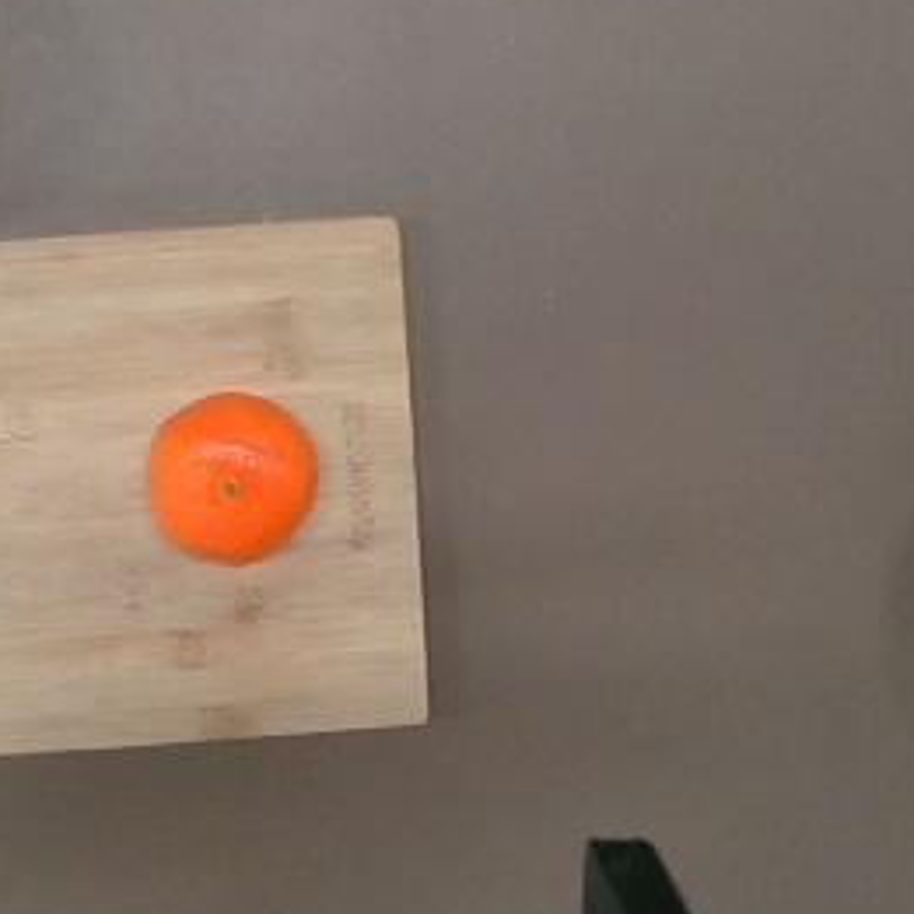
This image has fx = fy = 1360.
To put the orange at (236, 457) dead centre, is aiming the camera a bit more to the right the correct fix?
no
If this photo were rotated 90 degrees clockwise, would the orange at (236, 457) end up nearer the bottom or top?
top
